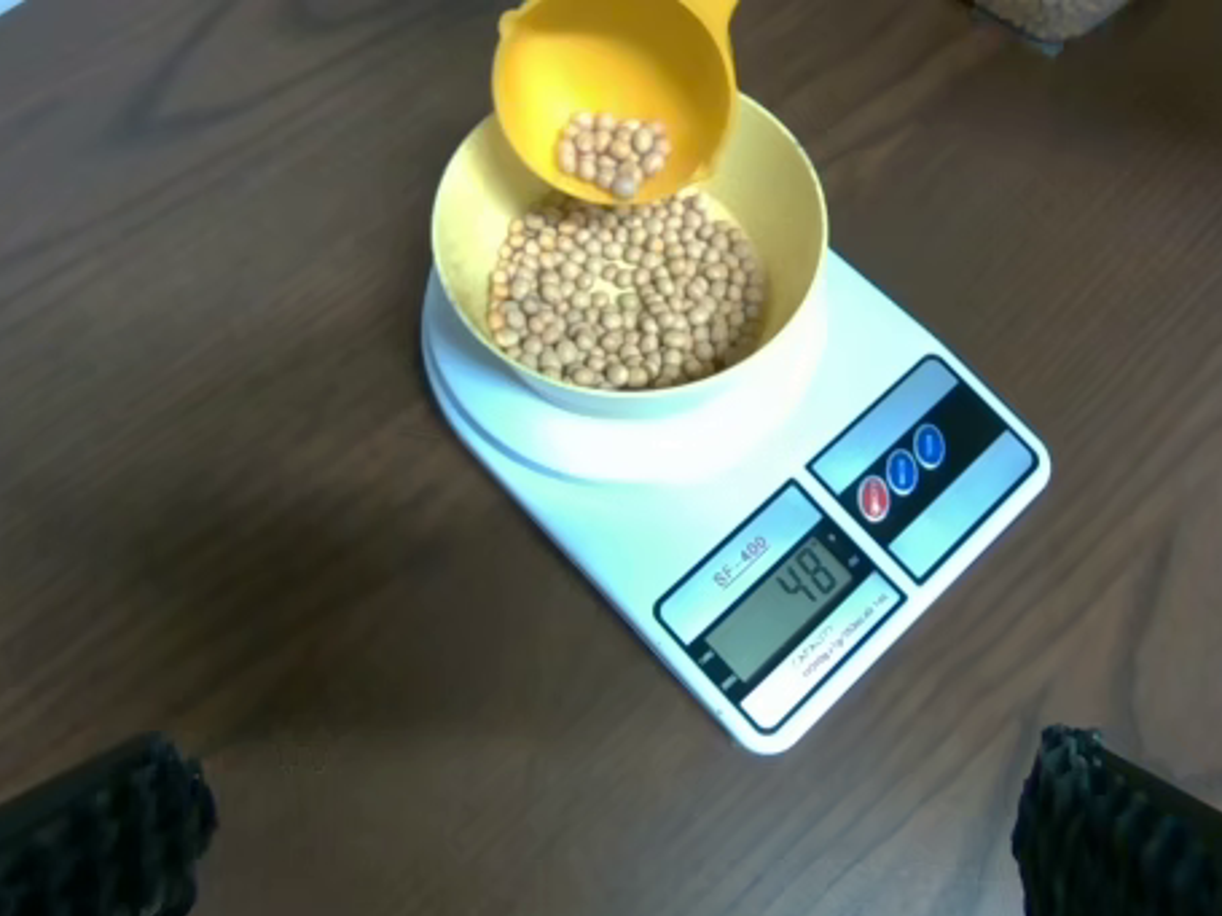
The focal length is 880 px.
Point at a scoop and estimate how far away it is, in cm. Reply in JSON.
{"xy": [627, 57], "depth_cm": 23.6}
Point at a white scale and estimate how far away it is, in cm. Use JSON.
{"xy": [769, 519], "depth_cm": 29.2}
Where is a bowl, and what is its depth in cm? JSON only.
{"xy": [764, 186], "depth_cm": 29.0}
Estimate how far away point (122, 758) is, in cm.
8.5
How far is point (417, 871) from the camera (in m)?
0.272
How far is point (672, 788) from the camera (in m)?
0.280
